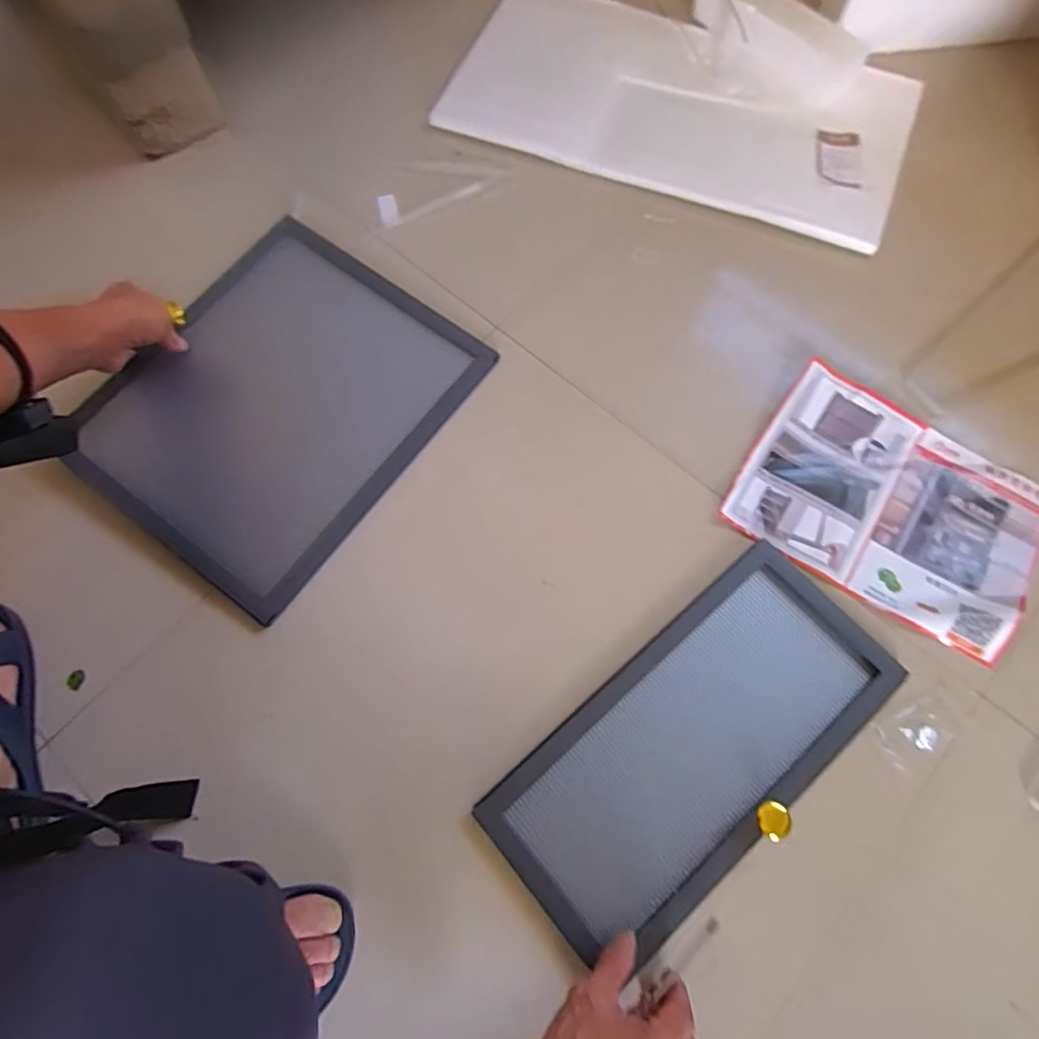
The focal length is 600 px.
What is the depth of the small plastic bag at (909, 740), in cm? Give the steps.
Endpoints: (882, 753), (950, 721)
Physical span ≈ 6.7 cm
Span in the image = √((950 - 882)² + (753 - 721)²) = 75 px
Distance from the camera = focal length × physical span / span in the image = 600 × 6.7 / 75 = 53.6 cm
